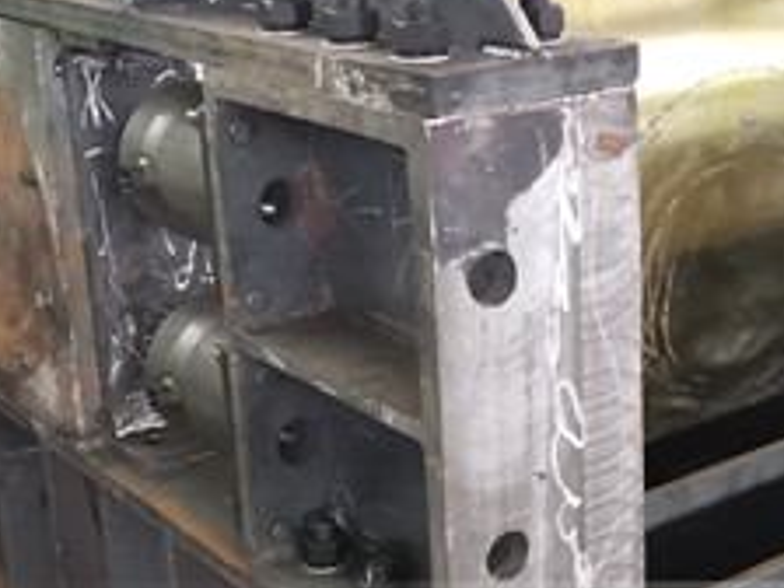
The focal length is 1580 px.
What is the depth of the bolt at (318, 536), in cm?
211.0
